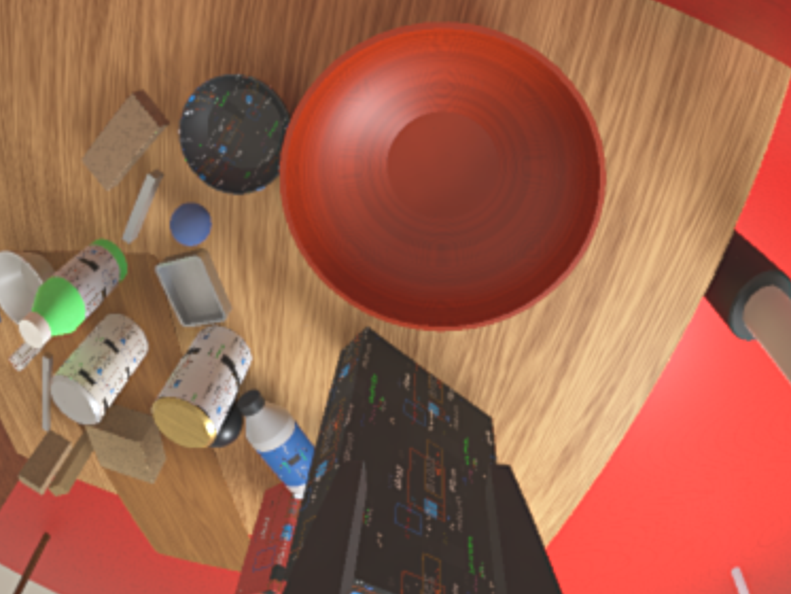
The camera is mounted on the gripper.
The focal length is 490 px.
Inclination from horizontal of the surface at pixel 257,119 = 0 deg
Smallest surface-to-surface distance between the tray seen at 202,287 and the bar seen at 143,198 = 37mm
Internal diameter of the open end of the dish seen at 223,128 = 99mm
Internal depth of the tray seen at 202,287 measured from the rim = 14mm
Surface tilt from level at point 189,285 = 1 deg
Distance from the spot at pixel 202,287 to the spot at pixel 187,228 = 90mm
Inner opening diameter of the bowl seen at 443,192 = 227mm
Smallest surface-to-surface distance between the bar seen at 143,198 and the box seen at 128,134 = 20mm
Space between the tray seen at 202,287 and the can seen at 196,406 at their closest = 10mm
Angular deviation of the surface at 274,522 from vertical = 0 deg
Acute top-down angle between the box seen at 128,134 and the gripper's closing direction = 37 deg
